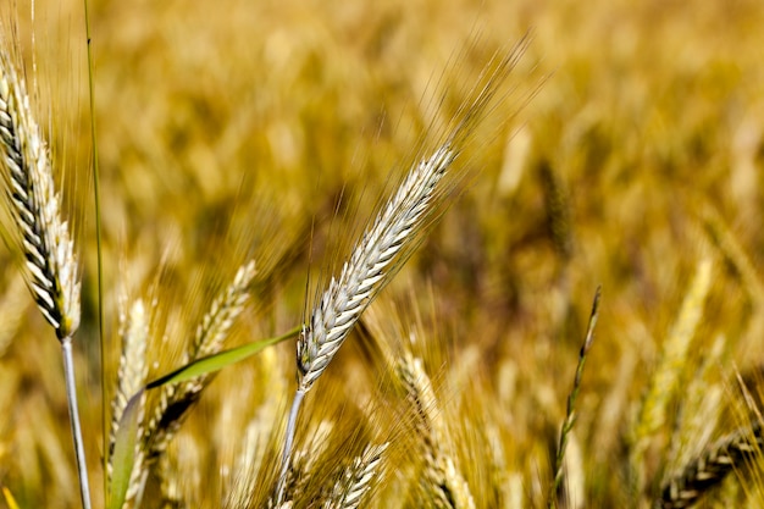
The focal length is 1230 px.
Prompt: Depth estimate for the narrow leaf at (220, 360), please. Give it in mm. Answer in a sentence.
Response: The narrow leaf at (220, 360) is at a depth of 469 mm.

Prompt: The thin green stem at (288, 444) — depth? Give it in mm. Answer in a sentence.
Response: In this image, the depth of the thin green stem at (288, 444) is roughly 408 mm.

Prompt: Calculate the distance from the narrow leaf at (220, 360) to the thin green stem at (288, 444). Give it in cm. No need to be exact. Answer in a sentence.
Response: Measured point to point, the narrow leaf at (220, 360) and the thin green stem at (288, 444) are 7 cm apart.

